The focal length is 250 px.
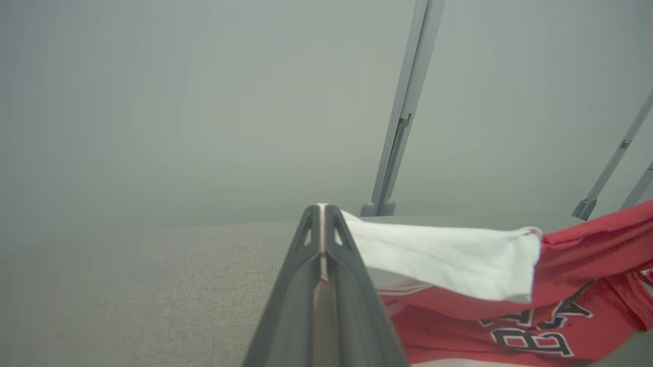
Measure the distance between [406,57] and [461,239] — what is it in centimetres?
60.1

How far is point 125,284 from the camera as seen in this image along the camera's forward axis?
10.21 inches

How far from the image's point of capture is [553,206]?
1011mm

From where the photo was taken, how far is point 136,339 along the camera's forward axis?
20.7 cm

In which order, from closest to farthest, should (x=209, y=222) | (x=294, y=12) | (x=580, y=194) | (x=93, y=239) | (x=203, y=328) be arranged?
1. (x=203, y=328)
2. (x=93, y=239)
3. (x=294, y=12)
4. (x=209, y=222)
5. (x=580, y=194)

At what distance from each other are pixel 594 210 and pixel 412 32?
3.915 ft

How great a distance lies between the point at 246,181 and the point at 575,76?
1038 mm

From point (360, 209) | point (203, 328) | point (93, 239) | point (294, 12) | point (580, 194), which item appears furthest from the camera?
point (580, 194)

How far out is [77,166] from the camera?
48.6cm

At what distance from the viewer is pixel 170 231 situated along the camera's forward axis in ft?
1.14

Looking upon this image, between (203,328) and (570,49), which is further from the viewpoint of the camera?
(570,49)

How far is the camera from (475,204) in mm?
892

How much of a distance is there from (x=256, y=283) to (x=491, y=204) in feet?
3.10

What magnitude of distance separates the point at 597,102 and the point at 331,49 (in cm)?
96.1

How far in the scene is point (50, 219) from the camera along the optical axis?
515 mm

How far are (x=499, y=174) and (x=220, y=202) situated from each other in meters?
0.90

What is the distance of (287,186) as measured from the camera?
653mm

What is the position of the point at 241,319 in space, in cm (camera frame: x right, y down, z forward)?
(-8.1, 11.9, 23.4)

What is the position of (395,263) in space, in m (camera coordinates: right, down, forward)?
(0.031, 0.031, 0.111)

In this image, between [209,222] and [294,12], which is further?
[209,222]

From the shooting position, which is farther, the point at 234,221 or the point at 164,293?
the point at 234,221

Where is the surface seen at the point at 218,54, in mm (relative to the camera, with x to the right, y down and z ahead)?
(-212, -275, 477)

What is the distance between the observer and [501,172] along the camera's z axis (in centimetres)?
84.8
